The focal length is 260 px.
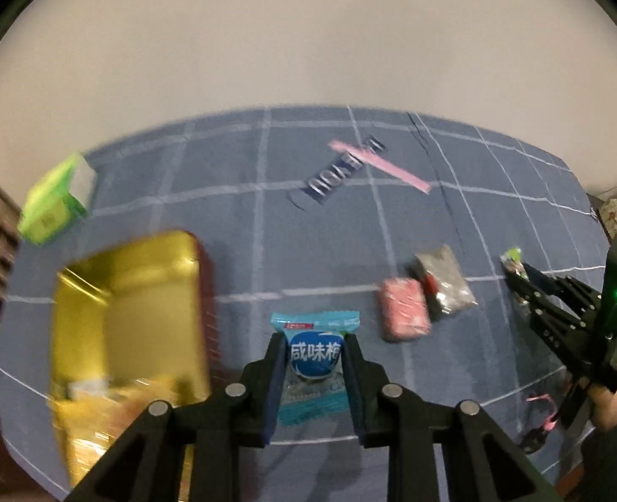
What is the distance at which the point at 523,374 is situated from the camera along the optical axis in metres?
0.17

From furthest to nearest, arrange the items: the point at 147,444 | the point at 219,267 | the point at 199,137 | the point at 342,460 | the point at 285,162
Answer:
the point at 199,137 > the point at 285,162 > the point at 219,267 > the point at 342,460 > the point at 147,444

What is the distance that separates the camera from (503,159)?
334mm

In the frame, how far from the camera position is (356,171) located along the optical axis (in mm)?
292

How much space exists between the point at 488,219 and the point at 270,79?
360 mm

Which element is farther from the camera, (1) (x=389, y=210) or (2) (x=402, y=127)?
(2) (x=402, y=127)

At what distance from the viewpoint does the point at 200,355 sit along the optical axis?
147 millimetres

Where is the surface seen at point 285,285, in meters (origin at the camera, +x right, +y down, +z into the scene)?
(-0.020, 0.030, 0.223)

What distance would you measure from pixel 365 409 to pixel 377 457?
0.14 m

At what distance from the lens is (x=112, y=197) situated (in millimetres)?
280

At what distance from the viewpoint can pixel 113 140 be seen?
13.89 inches

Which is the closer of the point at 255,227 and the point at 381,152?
the point at 255,227

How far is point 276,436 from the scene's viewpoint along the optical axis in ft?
0.53

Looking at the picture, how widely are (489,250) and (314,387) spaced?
25.5 centimetres

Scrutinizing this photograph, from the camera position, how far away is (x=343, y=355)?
10.7 centimetres

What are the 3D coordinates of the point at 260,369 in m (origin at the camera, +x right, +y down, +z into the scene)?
(-0.018, 0.043, 0.086)

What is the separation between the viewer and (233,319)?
8.17 inches

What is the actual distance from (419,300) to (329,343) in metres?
0.12

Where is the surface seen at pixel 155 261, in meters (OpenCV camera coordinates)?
(-0.152, 0.007, 0.225)

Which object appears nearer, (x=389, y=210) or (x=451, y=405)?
(x=451, y=405)

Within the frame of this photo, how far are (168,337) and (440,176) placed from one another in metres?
0.36

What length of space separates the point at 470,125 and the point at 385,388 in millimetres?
498

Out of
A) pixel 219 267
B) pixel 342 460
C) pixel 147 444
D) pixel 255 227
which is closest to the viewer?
pixel 147 444
